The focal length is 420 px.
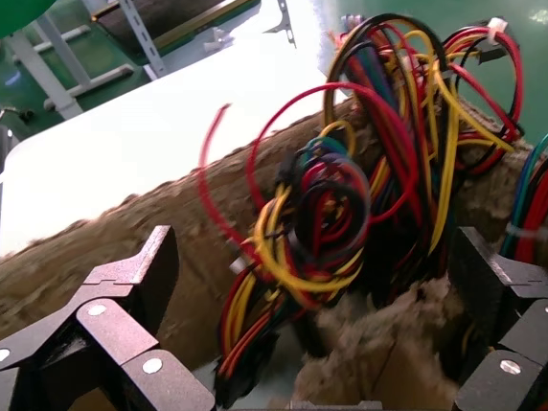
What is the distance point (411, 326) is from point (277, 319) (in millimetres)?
63

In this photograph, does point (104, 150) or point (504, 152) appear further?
point (104, 150)

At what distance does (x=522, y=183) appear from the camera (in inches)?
5.73

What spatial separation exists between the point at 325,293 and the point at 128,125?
695mm

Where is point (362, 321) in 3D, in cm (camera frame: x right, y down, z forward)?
(3.4, 4.5, 16.0)

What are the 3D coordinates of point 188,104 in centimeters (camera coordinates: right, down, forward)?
(-15.4, -18.2, 76.2)

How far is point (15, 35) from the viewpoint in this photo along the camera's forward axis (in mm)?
1116

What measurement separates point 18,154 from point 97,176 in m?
0.221

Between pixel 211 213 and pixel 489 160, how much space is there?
12.3 centimetres

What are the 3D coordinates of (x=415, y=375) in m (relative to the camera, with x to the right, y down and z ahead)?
(0.052, 0.062, 0.150)

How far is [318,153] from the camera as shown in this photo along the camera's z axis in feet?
0.509

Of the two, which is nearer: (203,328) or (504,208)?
(504,208)

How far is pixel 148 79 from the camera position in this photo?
2.181 metres

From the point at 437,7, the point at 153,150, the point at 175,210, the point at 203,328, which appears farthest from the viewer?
the point at 437,7

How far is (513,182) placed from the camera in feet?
0.532

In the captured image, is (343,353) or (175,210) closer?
(343,353)

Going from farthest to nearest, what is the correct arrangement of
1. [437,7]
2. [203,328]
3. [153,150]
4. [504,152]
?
[437,7] > [153,150] > [203,328] > [504,152]

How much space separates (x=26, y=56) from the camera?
1.162 m

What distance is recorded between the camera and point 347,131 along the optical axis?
0.183 meters

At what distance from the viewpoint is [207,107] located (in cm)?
74.1

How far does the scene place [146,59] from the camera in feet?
4.716

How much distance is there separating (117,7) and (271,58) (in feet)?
4.207
